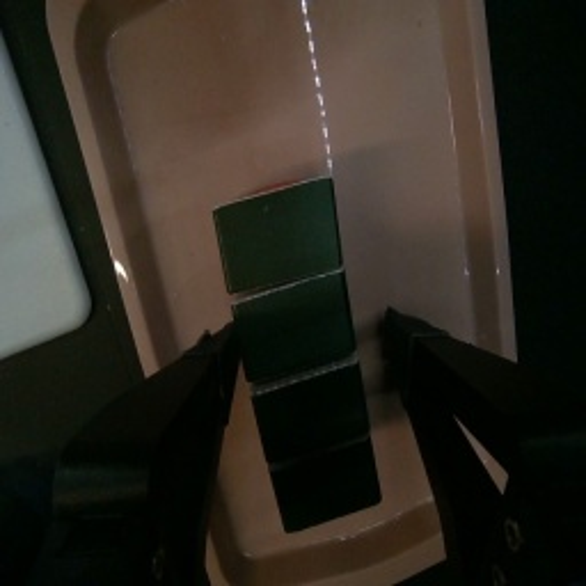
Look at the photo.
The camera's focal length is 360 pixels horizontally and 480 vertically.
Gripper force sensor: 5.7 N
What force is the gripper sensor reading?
5.7 N
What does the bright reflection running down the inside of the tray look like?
A dashed white line
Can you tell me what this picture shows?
A dim view of a row of four dark green pieces lying in a pinkish tray, with two black gripper fingers on either side and part of a white object at the left.
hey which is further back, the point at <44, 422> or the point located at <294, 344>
the point at <44, 422>
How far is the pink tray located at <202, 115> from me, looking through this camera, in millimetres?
139 mm
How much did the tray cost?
Can't tell from the photo
